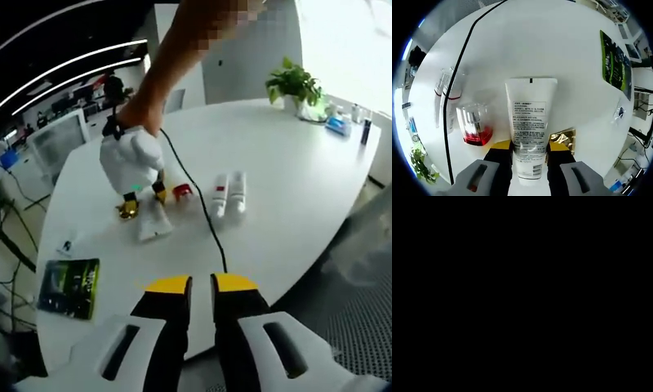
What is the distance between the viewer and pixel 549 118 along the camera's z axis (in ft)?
0.299

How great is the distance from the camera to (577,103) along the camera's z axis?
109mm

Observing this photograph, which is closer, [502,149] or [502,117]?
[502,149]

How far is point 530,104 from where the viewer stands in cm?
8.8

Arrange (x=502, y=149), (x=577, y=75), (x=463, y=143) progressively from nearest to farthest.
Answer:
(x=502, y=149), (x=577, y=75), (x=463, y=143)

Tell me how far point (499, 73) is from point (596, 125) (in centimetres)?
17.9

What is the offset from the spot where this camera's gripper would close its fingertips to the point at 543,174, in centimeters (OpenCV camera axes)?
(2.3, 10.3, 1.0)

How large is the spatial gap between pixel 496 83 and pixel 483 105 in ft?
0.123

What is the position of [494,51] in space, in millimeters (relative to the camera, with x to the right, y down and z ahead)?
(-46, -70, 98)

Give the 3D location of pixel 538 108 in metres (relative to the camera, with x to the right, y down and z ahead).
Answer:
(0.011, 0.006, 0.088)

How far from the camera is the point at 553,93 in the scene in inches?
3.45

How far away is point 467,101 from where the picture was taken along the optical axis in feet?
0.367

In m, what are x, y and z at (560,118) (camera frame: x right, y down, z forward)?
(0.045, 0.022, 0.113)

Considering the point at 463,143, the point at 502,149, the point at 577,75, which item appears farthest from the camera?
the point at 463,143

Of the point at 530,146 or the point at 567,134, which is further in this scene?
the point at 567,134

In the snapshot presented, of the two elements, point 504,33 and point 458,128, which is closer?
point 504,33

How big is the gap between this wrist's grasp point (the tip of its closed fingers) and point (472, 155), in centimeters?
14.6

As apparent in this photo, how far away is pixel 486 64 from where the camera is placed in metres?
0.102

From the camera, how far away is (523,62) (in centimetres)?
10.1

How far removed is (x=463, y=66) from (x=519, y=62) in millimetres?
93

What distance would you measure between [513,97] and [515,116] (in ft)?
0.065

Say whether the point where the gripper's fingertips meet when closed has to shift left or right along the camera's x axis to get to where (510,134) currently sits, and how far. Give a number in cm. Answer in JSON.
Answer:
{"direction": "left", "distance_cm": 3.8}

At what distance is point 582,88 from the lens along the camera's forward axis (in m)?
0.105

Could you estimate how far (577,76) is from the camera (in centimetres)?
10.2

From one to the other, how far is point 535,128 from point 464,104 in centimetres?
11.6

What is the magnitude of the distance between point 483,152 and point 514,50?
0.593 feet

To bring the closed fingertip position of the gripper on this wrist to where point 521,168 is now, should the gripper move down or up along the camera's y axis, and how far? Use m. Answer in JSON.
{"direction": "down", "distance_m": 0.043}
